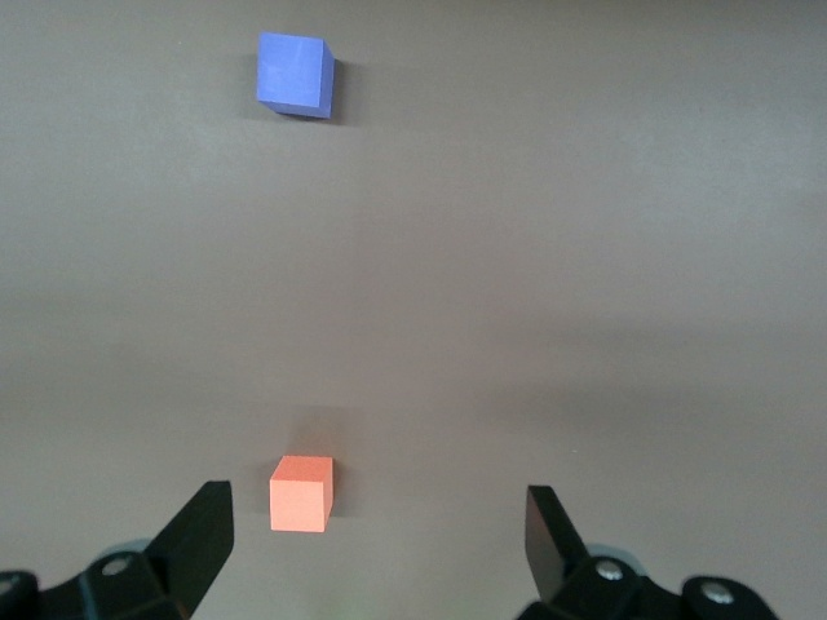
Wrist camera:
**How far ahead of your fingertips is the orange block near 303,494, counting only the way the gripper faces (cm)?**
37.0

**Forward distance along the gripper's axis, fingertips to the purple block near 295,74 (cm)?**
32.8

**Left or right of the gripper: the orange block near 303,494?**
left

**Which direction, left or right, aligns the end effector with the purple block near 295,74?**
left

